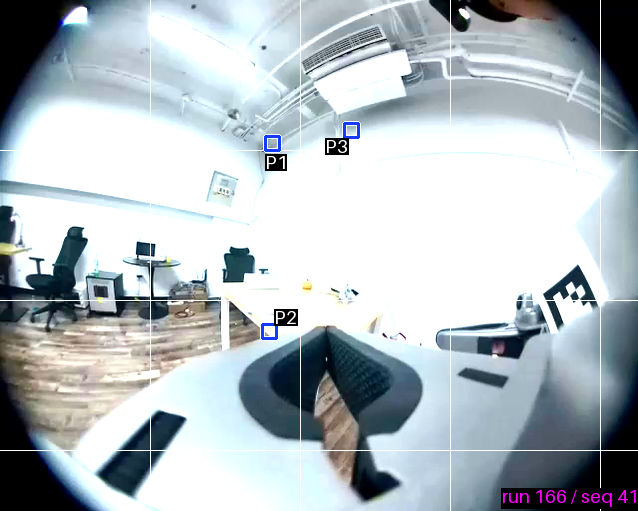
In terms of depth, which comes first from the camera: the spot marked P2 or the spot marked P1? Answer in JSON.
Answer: {"answer": "spot marked P2"}
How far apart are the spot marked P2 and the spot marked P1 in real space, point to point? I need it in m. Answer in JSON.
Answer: {"answer_m": 3.14}
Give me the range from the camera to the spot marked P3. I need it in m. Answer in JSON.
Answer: {"answer_m": 1.59}
